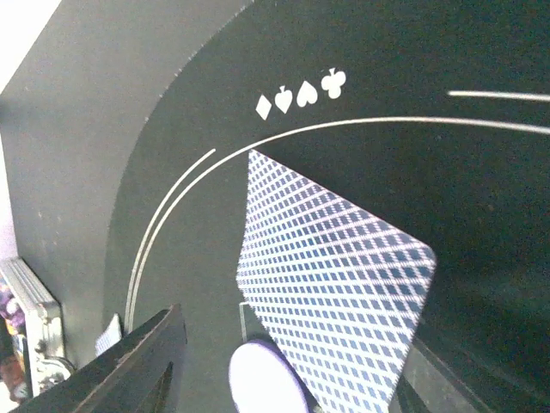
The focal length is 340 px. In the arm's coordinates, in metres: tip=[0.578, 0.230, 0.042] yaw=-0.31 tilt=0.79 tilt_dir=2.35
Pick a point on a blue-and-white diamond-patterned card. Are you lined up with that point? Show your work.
Blue-and-white diamond-patterned card: at (333, 280)
Spot straight below the gripper: (308, 310)
Error right in the image ~ 0.008 m
Error up in the image ~ 0.012 m
Image right, in the arm's axes = (cos(yaw), sin(yaw)) = (cos(-0.31), sin(-0.31)) = (0.952, -0.305)
Image up, in the arm's axes = (-sin(yaw), cos(yaw)) = (0.305, 0.952)
Move = error right * image right + error up * image up = 0.008 * (0.952, -0.305) + 0.012 * (0.305, 0.952) = (0.011, 0.009) m
New position = tip + move = (0.578, 0.230) + (0.011, 0.009) = (0.589, 0.239) m
Distance to move = sqrt(0.011**2 + 0.009**2) = 0.014 m
Lined up (within 0.02 m)? 0.014 < 0.02, so yes
